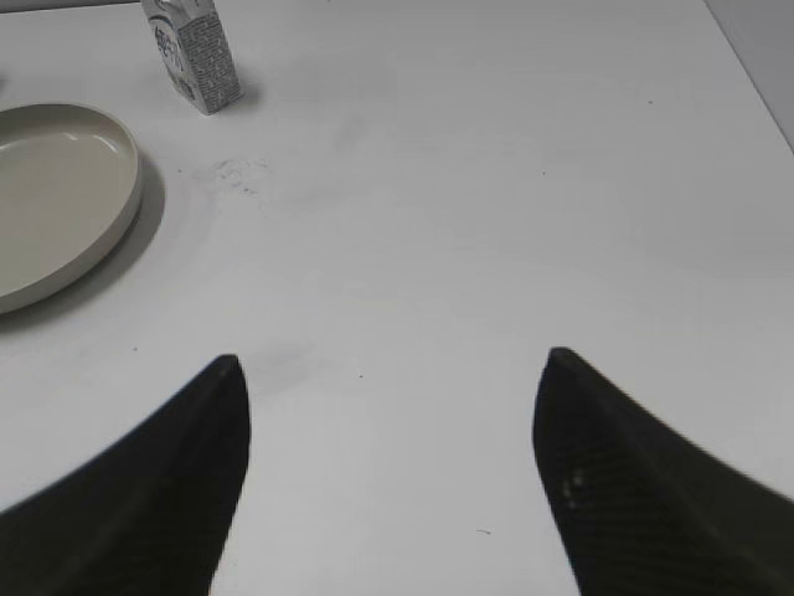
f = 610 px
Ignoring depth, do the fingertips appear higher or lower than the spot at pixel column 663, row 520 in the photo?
higher
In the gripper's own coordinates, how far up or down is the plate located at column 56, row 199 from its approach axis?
down by 0.067 m
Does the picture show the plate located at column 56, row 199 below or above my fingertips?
above
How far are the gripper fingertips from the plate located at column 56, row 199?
0.440 m
